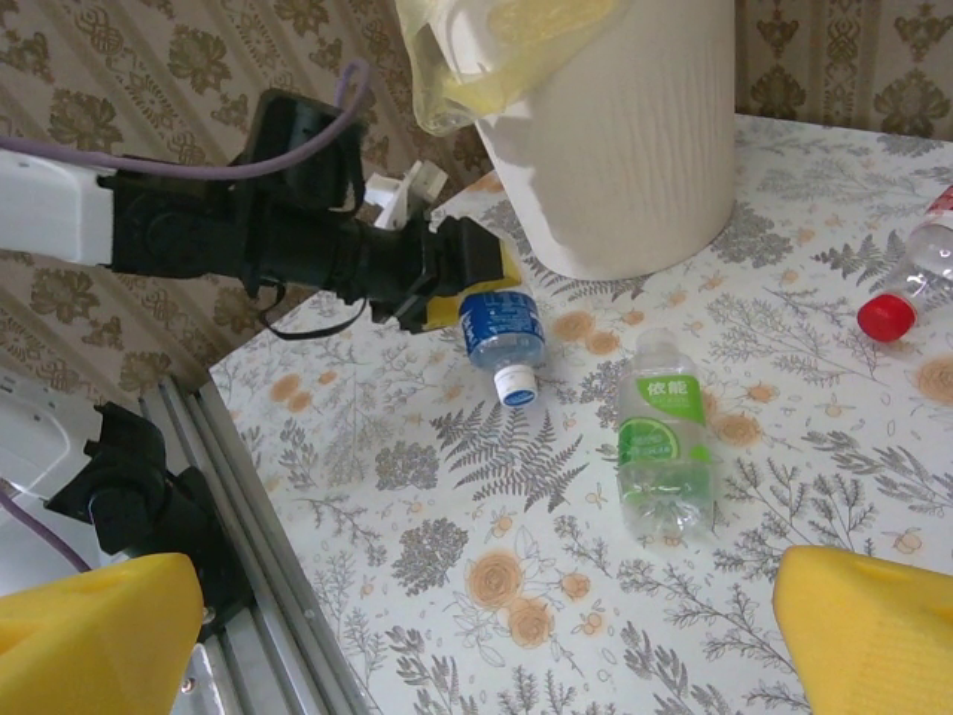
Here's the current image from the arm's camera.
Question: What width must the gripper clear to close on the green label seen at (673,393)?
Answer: about 37mm

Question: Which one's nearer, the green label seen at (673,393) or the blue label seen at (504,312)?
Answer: the green label

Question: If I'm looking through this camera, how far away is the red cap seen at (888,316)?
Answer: about 397mm

